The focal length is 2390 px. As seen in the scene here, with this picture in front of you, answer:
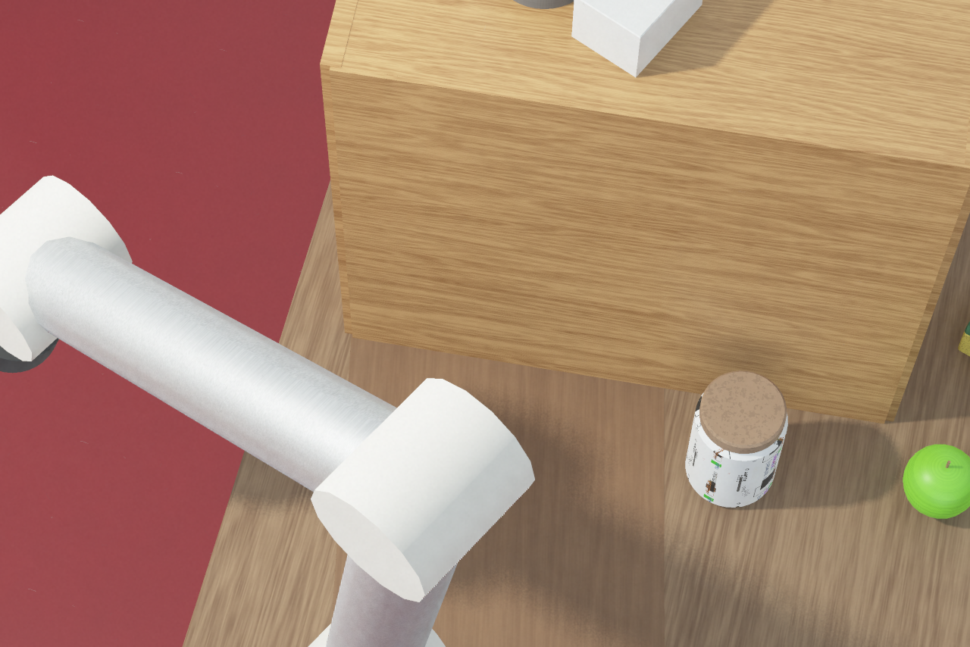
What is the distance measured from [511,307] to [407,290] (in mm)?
91

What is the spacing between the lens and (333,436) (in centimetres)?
141.0

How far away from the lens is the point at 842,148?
1.729m

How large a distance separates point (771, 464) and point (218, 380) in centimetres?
66.0

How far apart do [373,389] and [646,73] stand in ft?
1.559

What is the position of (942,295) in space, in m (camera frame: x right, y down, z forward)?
(0.413, -0.026, 2.155)

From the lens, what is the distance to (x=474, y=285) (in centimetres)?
200.6

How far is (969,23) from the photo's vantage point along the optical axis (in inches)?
70.18

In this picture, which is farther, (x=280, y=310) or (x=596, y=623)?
(x=280, y=310)

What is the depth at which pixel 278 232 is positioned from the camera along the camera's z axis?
2990mm

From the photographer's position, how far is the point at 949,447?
2027mm

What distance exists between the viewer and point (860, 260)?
1860 mm

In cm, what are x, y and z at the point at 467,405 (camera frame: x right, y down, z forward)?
(-1.0, 4.7, 137.7)

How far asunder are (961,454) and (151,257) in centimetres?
126.9

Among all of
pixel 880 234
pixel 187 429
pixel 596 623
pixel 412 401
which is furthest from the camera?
pixel 187 429

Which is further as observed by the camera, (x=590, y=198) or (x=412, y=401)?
(x=590, y=198)

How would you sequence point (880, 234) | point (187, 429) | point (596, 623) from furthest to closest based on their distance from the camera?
point (187, 429)
point (596, 623)
point (880, 234)

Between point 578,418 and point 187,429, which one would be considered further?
point 187,429

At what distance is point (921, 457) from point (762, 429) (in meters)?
0.160

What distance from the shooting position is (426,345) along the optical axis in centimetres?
211.8

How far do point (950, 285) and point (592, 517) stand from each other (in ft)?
1.318

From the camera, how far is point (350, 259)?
200.4 centimetres

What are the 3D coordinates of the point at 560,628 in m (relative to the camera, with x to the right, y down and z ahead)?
(0.063, 0.256, 2.001)
